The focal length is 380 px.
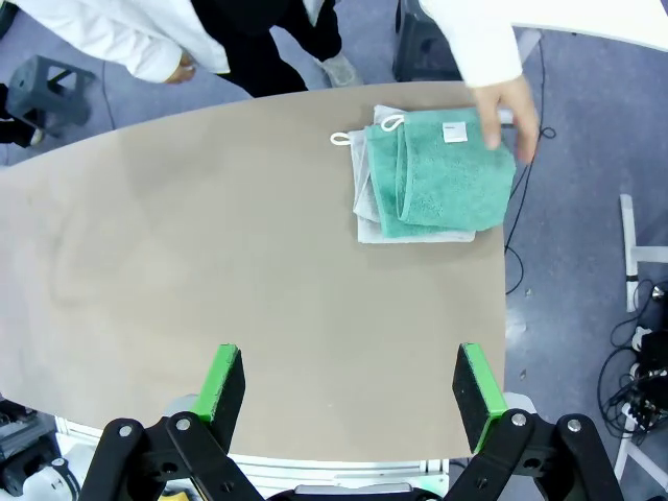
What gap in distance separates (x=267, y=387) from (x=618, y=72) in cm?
194.8

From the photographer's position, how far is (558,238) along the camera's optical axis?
133.6 centimetres

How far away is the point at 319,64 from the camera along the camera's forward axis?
130.8cm

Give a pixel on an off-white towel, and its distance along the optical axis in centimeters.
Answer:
(364,187), 53.6 centimeters

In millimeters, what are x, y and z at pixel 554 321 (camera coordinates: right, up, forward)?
(891, -257, 1340)

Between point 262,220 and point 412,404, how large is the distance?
367 millimetres

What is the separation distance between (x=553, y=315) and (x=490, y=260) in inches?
42.17

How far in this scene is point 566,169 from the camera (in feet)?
4.348

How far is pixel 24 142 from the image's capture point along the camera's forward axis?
1.620 m

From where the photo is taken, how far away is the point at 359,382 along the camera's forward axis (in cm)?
55.6

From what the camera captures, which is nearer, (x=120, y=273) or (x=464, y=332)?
(x=464, y=332)

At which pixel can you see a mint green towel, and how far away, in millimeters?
(444,172), 461 millimeters

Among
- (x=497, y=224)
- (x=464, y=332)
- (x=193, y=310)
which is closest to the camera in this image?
(x=497, y=224)

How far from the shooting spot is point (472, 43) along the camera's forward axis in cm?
33.3

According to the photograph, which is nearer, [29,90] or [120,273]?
[120,273]

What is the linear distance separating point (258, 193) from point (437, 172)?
10.80 inches

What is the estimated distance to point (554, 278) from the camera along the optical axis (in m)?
1.340

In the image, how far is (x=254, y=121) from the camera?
1.882ft

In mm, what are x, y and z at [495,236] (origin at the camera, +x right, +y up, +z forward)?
(237, 33, 526)
